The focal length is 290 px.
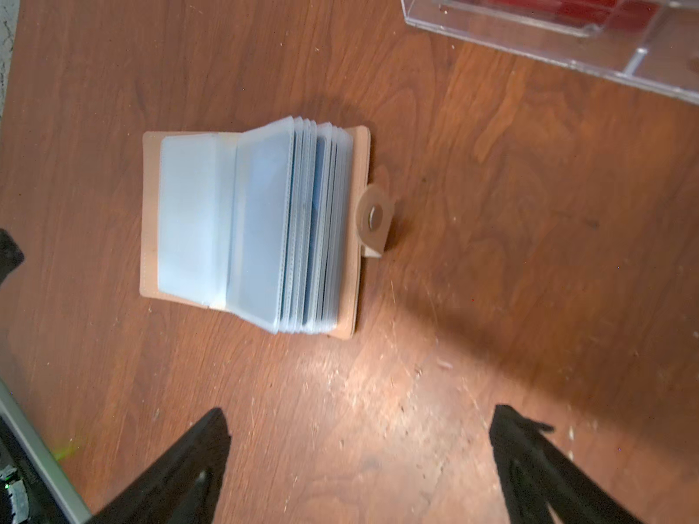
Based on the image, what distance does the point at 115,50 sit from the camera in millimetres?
265

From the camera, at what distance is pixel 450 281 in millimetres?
135

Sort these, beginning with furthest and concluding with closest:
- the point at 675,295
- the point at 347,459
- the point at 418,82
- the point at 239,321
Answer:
the point at 239,321, the point at 347,459, the point at 418,82, the point at 675,295

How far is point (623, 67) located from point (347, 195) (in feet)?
0.390

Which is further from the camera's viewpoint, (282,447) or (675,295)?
(282,447)

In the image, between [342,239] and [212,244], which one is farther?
[212,244]

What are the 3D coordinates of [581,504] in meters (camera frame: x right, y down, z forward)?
(0.050, 0.049, 0.062)

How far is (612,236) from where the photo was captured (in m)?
0.108

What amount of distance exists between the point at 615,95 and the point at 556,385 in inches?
4.25

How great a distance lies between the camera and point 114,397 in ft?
0.854

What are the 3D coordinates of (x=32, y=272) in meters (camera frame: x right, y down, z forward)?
(-0.340, 0.011, 0.331)

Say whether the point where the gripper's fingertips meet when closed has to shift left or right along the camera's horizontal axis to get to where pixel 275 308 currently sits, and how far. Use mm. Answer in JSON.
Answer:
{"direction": "left", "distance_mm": 39}

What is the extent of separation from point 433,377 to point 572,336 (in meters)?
0.060

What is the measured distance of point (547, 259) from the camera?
0.388 feet

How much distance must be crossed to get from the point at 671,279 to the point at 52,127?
0.497 m

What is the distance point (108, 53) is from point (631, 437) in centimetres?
43.2

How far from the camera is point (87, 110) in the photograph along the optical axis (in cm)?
28.6

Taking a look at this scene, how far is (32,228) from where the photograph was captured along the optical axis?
1.089 feet

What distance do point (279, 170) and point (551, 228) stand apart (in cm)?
12.4

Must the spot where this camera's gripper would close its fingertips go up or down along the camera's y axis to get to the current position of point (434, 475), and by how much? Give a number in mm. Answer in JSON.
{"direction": "down", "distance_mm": 46}

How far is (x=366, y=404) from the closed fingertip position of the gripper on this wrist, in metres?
0.063

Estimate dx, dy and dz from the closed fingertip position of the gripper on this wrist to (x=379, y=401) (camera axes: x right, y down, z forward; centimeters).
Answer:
(1.1, 1.8, 5.6)

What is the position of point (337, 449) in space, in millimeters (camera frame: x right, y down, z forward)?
(-6, 96, 164)

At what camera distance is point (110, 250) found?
0.265 meters

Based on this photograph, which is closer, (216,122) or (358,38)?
(358,38)

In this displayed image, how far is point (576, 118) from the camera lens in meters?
0.112

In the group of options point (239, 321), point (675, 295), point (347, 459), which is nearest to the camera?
point (675, 295)
